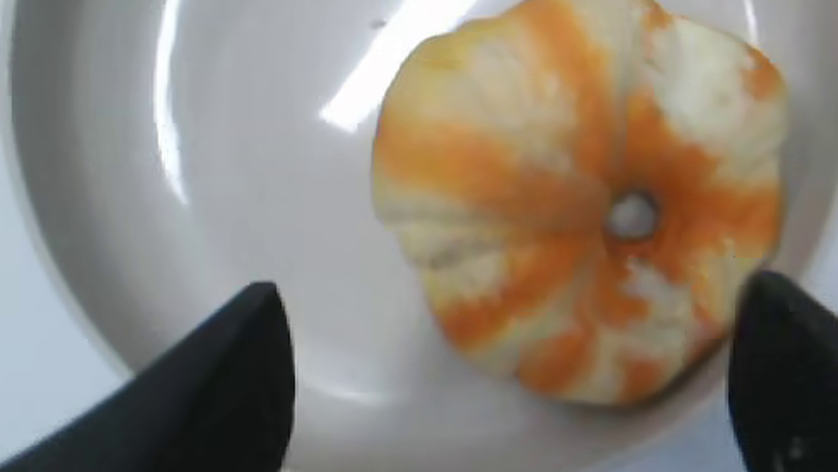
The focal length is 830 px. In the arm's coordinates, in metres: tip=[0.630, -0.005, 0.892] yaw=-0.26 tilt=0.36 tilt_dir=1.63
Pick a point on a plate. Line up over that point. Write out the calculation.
Plate: pixel (201, 103)
Going straight down, the gripper lands at: (544, 258)
Offset right in the picture ≈ -0.094 m
Offset up in the picture ≈ 0.035 m
Picture right, in the arm's axes = (cos(yaw), sin(yaw)) = (cos(-0.26), sin(-0.26)) = (0.966, -0.257)
Picture up, in the arm's axes = (-sin(yaw), cos(yaw)) = (0.257, 0.966)
Move = offset right * picture right + offset up * picture up = -0.094 * (0.966, -0.257) + 0.035 * (0.257, 0.966) = (-0.082, 0.058) m
New position = tip + move = (0.630, -0.005) + (-0.082, 0.058) = (0.548, 0.053) m
Distance to move = sqrt((-0.082)^2 + 0.058^2) = 0.100 m
Lined up before the move (within 0.02 m)? 0.100 >= 0.02, so no
